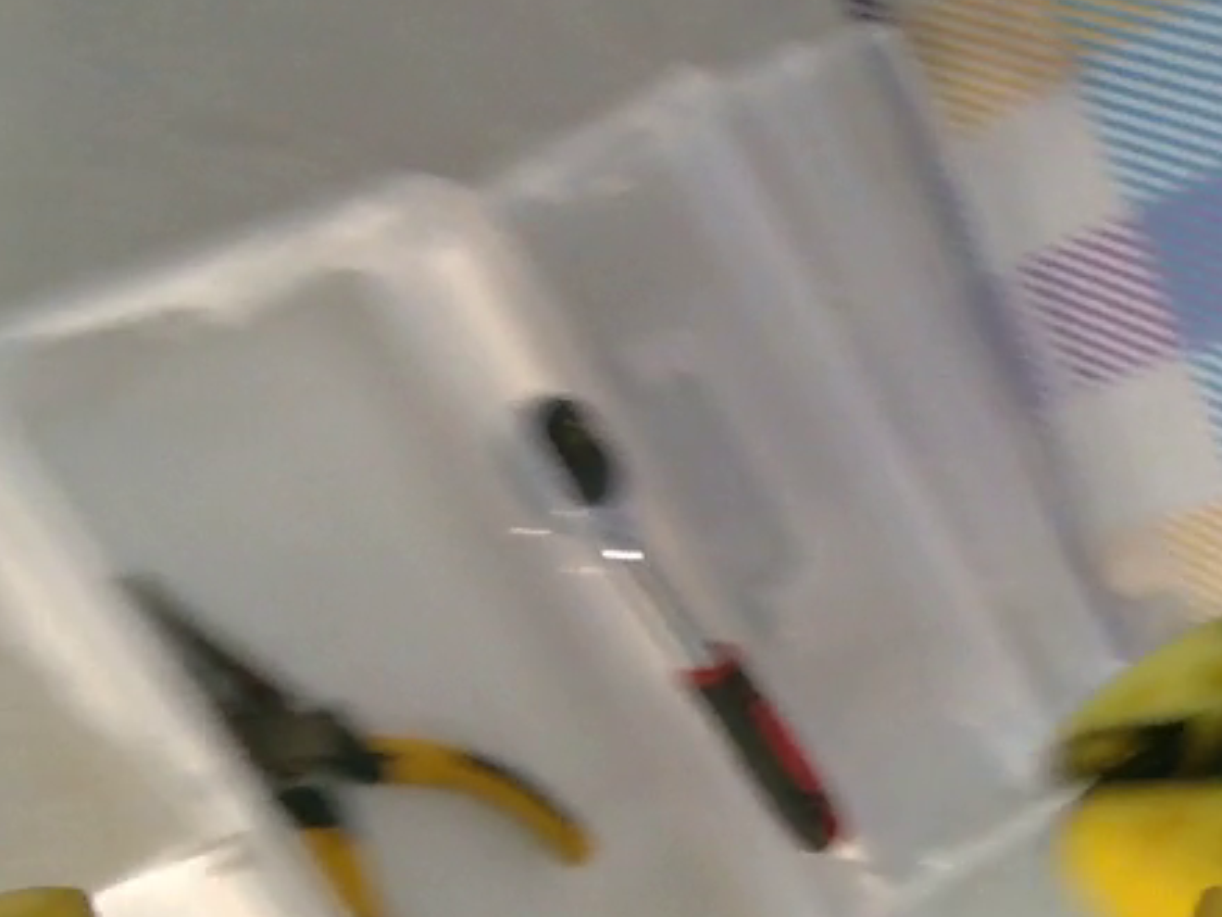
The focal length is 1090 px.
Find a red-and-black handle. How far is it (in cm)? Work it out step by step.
Location: (776, 762)
Edges: (709, 663), (830, 842)
Apparent size = sqrt((830 - 709)**2 + (842 - 663)**2) = 216 px
Actual size ~ 6.3 cm
Depth = focal length * actual size / apparent size = 1090 * 6.3 / 216 = 31.8 cm
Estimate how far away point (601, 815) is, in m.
0.362
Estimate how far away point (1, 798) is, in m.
0.254
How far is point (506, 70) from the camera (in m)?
0.424
